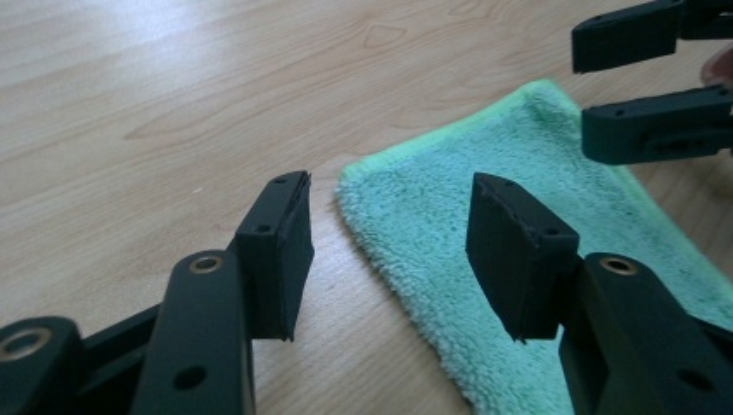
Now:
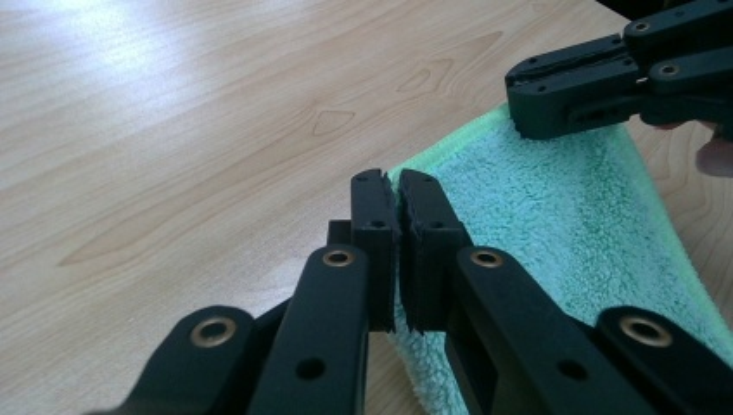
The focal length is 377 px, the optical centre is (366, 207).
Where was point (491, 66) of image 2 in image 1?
[545, 0]
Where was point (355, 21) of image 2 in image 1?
out of view
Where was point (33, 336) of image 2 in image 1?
[105, 196]
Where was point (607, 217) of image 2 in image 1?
hidden
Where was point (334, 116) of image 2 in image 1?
[386, 31]
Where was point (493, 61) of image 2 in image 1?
out of view
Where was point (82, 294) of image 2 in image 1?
[146, 165]
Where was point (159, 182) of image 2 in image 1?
[216, 74]
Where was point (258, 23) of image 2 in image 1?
out of view
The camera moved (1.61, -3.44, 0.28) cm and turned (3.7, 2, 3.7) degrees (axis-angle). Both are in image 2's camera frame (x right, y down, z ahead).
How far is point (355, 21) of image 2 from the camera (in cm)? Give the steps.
Same point in image 1: out of view, so can't triangulate
Depth ~ 27.7 cm
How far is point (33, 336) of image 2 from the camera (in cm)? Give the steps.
Same point in image 1: (105, 196)
Lens distortion: small
Corrected for the turn = (105, 196) rotated by (-3.7, -2, -3.7) degrees = (85, 238)
Parallax in y = 238 - 336 = -98 px
Pixels from centre = 238 - 207 = 31 px
Depth = (focal length * move down - pixels from centre * move ahead) / parallax = (377 * (-3.44) - 31 * 0.28) / (-98) = (-1296.88 - 8.68) / (-98) = -1305.56 / (-98) = 13.3 cm
